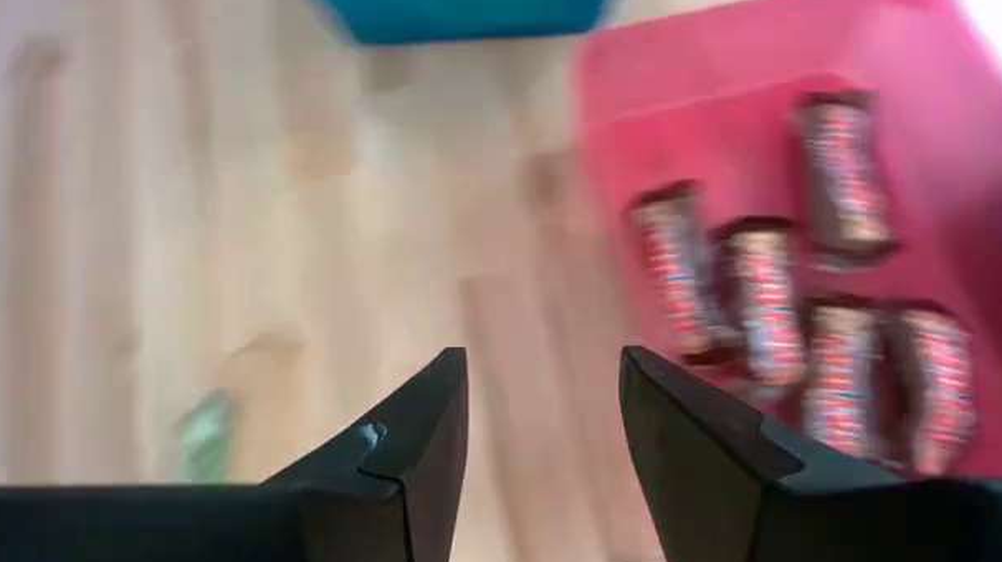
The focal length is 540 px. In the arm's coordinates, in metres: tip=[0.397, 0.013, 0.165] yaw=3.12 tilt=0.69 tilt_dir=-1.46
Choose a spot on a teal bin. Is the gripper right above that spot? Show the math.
Teal bin: at (389, 17)
Going straight down, the gripper lands at: (561, 431)
Offset right in the image: about -0.093 m
Offset up in the image: about 0.228 m
Image right, in the arm's axes = (cos(yaw), sin(yaw)) = (cos(3.12), sin(3.12)) = (-1.000, 0.022)
Image up, in the arm's axes = (-sin(yaw), cos(yaw)) = (-0.022, -1.000)
Move = offset right * image right + offset up * image up = -0.093 * (-1.000, 0.022) + 0.228 * (-0.022, -1.000) = (0.088, -0.230) m
Goal = tip + move = (0.397, 0.013) + (0.088, -0.230) = (0.485, -0.217) m
Distance to move = sqrt(0.088^2 + (-0.230)^2) = 0.246 m
Lined up (within 0.02 m)? 0.246 >= 0.02, so no
